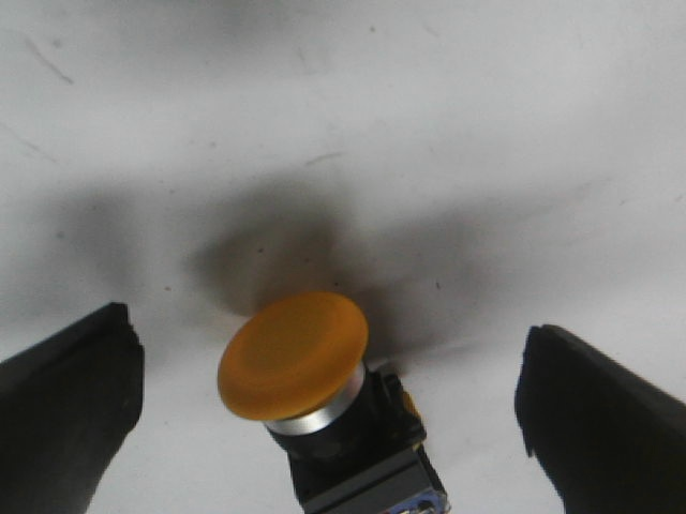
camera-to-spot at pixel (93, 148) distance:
12.0 cm.
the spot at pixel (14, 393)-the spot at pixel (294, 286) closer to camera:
The spot at pixel (14, 393).
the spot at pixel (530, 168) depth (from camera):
14.5 cm.
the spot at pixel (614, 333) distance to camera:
17.2 cm.
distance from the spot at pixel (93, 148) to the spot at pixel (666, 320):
17.8 cm.
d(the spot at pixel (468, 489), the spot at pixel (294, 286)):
10.0 cm.
